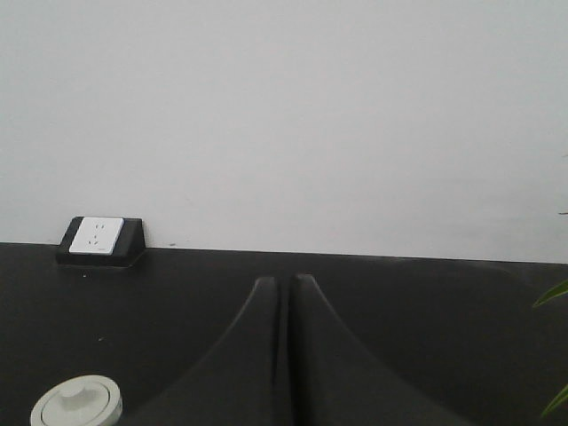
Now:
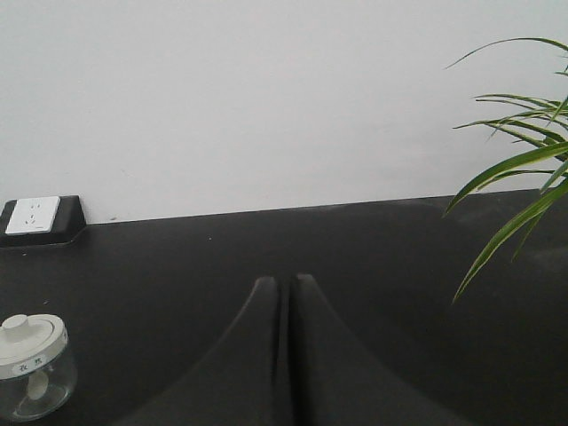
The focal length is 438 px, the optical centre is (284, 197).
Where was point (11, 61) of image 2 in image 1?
[92, 84]
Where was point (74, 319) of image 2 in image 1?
[126, 366]
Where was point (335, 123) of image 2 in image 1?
[412, 173]
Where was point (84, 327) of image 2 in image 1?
[136, 379]
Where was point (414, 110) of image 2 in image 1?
[503, 167]
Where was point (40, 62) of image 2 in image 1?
[120, 87]
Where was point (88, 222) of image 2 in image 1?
[147, 245]
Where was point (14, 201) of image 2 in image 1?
[80, 219]
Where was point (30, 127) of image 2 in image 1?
[103, 148]
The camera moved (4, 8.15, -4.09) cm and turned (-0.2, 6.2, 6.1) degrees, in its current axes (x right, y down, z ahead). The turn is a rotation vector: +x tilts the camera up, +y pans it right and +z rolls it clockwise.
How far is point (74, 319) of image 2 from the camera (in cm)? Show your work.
Match in image 1: (126, 366)
Lens distortion: small
With the camera's turn undone = (126, 366) rotated by (0.2, -6.2, -6.1) degrees = (90, 391)
Disparity in y = 391 − 319 = 72 px
Pixels from centre = 391 − 197 = 194 px
Depth = (focal length × move down − pixels from centre × move ahead) ÷ disparity = (438 × 8.15 − 194 × (-4.09)) ÷ 72 = (3569.7 − (-793.46)) ÷ 72 = 4363.16 ÷ 72 = 60.6 cm
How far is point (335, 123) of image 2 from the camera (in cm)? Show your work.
Match in image 1: (412, 173)
Lens distortion: small
With the camera's turn undone = (412, 173) rotated by (0.2, -6.2, -6.1) degrees = (359, 161)
Disparity in y = 161 − 123 = 38 px
Pixels from centre = 161 − 197 = -36 px
Depth = (focal length × move down − pixels from centre × move ahead) ÷ disparity = (438 × 8.15 − (-36) × (-4.09)) ÷ 38 = (3569.7 − 147.24) ÷ 38 = 3422.46 ÷ 38 = 90.1 cm
